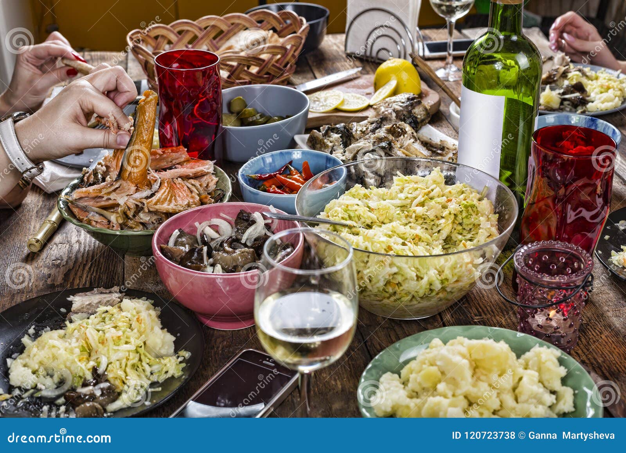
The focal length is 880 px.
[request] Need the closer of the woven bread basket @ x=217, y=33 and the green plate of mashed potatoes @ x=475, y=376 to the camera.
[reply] the green plate of mashed potatoes
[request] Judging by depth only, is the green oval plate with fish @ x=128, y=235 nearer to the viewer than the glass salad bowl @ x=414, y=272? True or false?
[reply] false
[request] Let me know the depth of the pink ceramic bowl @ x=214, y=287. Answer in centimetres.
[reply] 88.7 cm
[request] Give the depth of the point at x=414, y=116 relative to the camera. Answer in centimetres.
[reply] 131.1 cm
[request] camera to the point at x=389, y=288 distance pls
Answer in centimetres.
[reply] 88.5 cm
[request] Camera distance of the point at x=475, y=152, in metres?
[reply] 1.026 m
